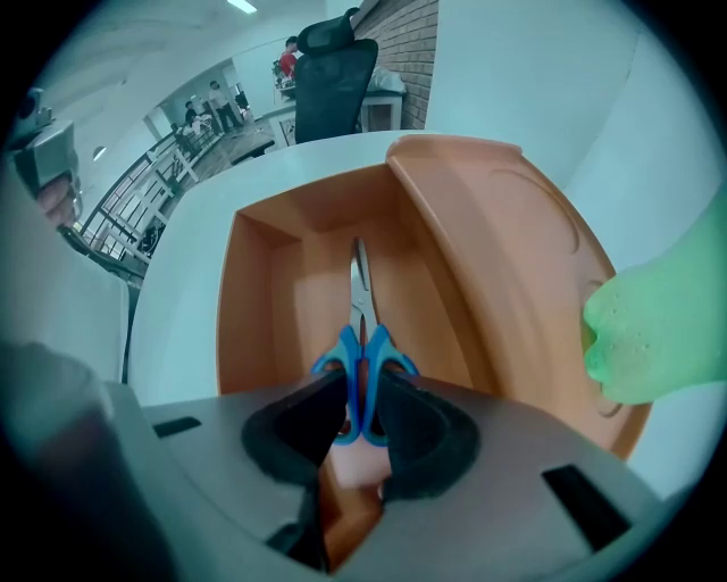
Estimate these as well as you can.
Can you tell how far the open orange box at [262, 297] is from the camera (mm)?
Close to 125 mm.
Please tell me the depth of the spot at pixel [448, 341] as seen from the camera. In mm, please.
Approximately 110 mm.
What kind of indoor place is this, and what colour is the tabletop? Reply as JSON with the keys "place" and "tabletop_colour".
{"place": "a large open workspace or lab", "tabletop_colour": "white"}
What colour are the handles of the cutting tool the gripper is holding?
The handles are blue.
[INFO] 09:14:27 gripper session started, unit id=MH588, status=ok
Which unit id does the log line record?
The log line records the unit id MH588.
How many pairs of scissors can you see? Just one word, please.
One
